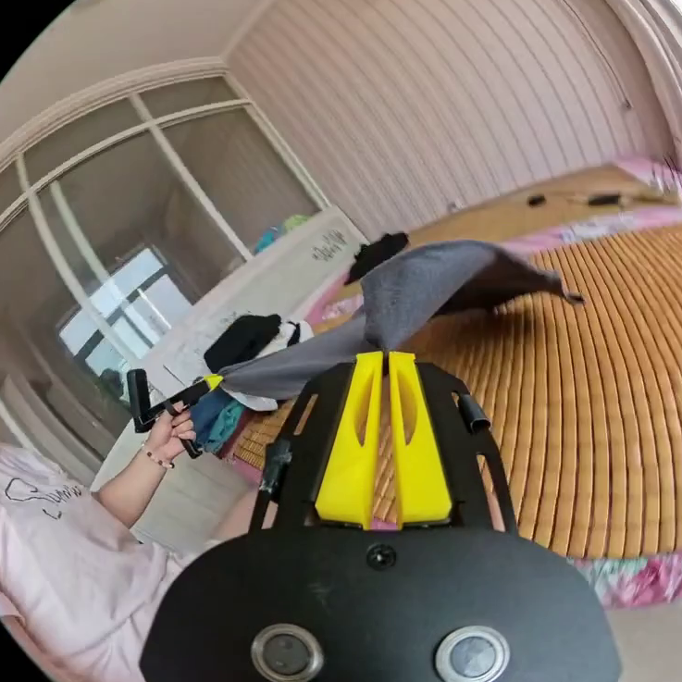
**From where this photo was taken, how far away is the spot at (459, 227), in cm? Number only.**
131.2

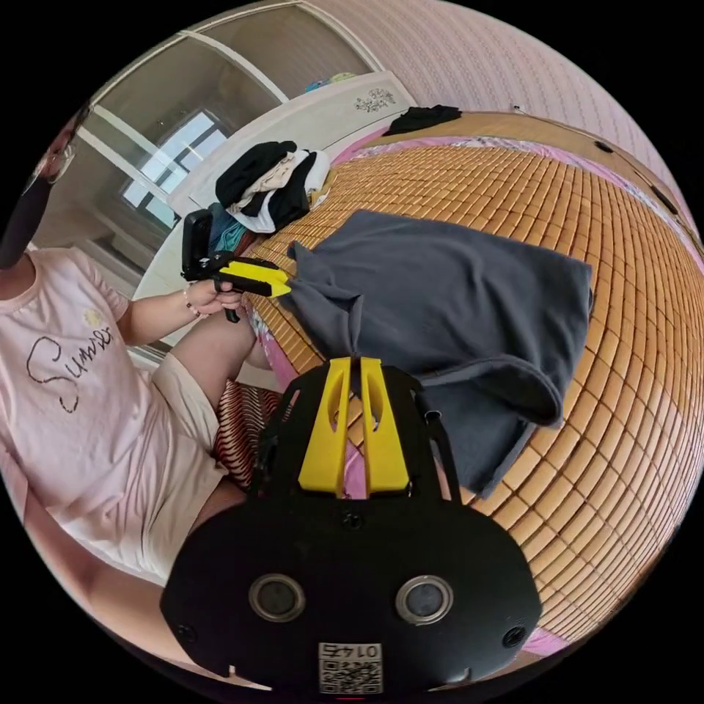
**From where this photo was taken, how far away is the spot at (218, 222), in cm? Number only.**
60.0

